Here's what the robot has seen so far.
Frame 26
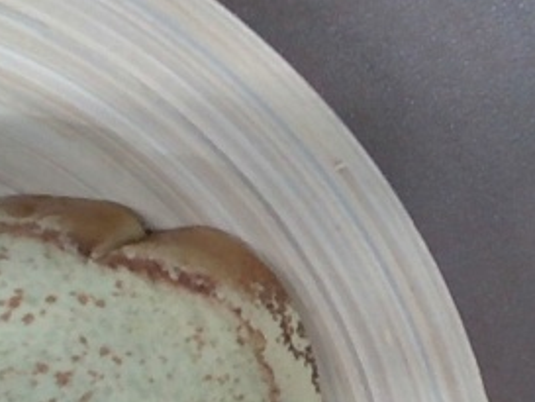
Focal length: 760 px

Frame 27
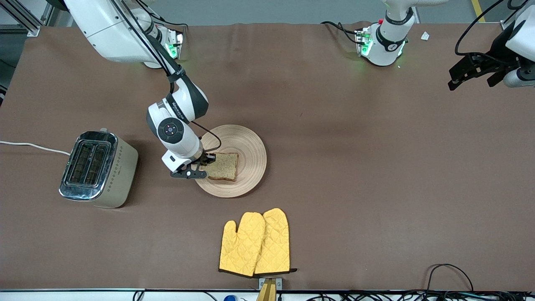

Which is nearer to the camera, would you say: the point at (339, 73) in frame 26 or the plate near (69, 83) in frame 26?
plate near (69, 83) in frame 26

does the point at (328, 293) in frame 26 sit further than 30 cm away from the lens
no

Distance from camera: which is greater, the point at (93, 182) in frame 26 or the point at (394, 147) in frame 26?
point at (394, 147) in frame 26

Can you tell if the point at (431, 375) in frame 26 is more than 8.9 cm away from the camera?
yes

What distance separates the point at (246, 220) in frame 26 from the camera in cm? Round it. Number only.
15

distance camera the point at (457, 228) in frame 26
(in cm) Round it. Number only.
19

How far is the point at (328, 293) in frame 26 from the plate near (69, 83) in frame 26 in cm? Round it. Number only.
7

